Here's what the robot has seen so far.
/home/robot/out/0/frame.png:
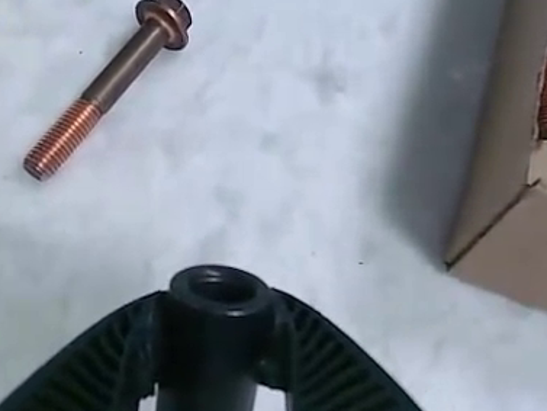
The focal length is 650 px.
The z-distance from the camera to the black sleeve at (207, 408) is 122 millimetres.
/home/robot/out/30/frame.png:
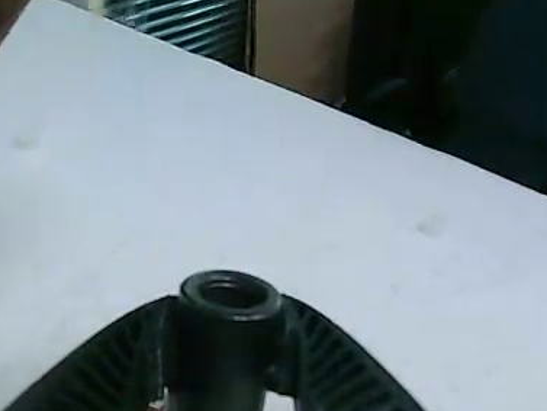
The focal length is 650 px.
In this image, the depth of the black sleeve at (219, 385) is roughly 113 millimetres.
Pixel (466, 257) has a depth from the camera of 405 millimetres.
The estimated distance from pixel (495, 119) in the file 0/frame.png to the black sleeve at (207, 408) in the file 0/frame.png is 141 millimetres.
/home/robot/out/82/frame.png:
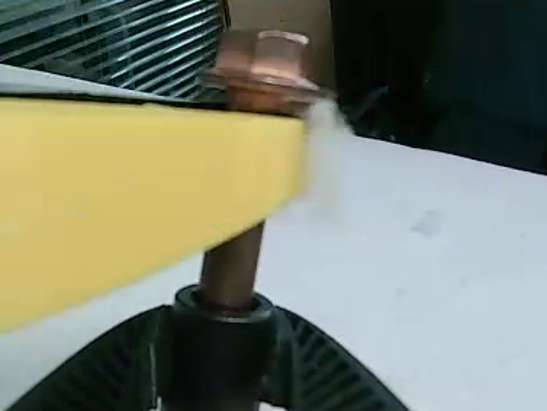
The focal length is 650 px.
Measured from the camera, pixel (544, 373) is 312 millimetres away.
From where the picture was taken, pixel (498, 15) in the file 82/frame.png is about 551 millimetres away.
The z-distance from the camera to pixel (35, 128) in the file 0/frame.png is 204 millimetres.
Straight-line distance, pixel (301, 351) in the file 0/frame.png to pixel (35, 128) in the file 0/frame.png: 132 millimetres.
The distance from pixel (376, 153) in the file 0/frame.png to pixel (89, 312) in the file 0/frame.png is 107 millimetres.
